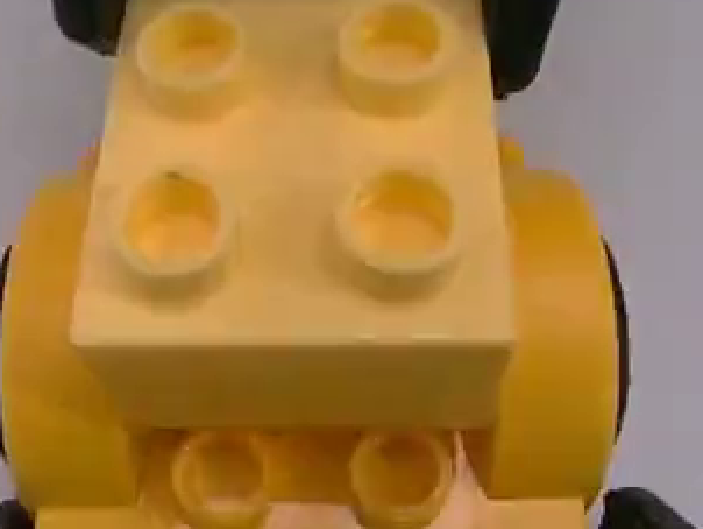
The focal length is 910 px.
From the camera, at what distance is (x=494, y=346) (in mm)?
72

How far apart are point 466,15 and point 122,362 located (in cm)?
4.5

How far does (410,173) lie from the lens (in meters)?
0.075

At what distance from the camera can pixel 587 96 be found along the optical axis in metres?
0.137

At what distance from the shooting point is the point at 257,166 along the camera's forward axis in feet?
0.259

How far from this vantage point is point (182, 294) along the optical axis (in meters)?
0.073

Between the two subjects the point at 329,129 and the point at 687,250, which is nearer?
the point at 329,129

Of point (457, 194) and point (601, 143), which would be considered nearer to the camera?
point (457, 194)

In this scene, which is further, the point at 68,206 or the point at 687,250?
the point at 687,250

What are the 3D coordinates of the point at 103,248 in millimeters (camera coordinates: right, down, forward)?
(-20, -1, 74)

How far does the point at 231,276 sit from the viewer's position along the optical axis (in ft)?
0.243

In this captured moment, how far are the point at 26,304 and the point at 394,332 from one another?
3.6 cm

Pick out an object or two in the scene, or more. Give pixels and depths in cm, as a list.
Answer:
- paler yellow block (292,152): 8.0 cm

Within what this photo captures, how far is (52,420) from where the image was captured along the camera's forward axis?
0.083 metres

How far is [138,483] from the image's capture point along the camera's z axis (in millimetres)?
86

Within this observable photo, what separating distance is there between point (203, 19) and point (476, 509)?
0.171 ft

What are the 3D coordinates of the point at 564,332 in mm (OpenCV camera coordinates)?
(19, 6, 84)
